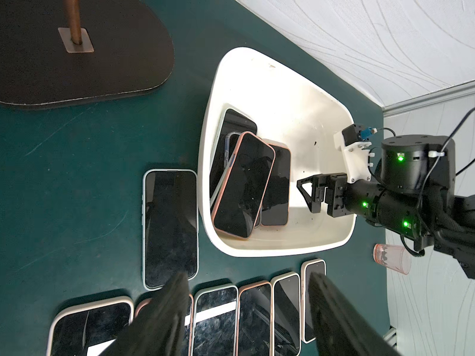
What's the distance to the phone seen at column 170, row 249 from the camera position, in mm? Answer: 273 millimeters.
By how much, and which way, is the phone seen at column 170, row 249 off to the side of the gripper, in mm? Answer: 109 millimeters left.
